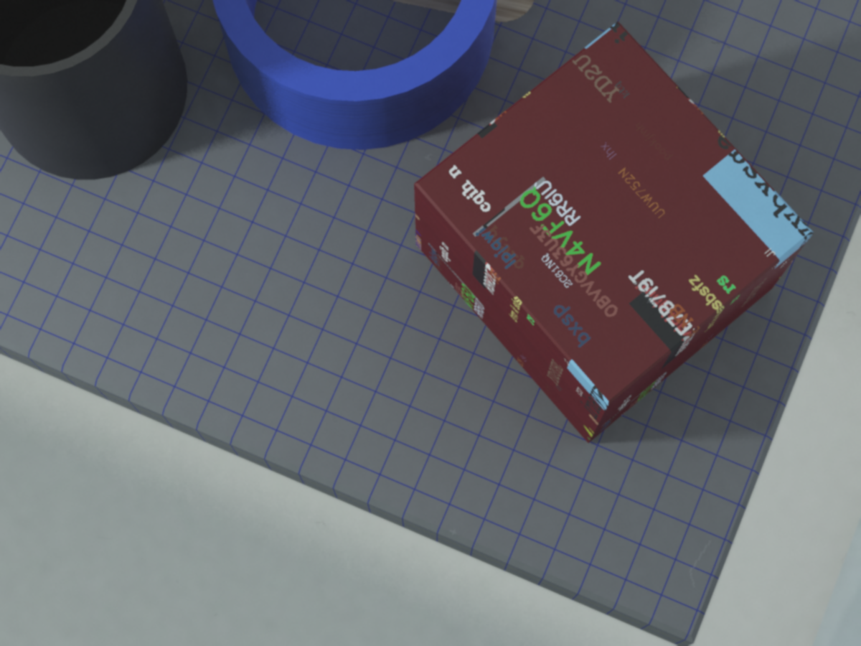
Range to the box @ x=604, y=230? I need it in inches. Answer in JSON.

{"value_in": 21.2}

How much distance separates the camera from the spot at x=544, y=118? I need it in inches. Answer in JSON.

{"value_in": 21.6}

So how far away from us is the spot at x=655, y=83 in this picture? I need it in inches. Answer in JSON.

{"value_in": 21.7}

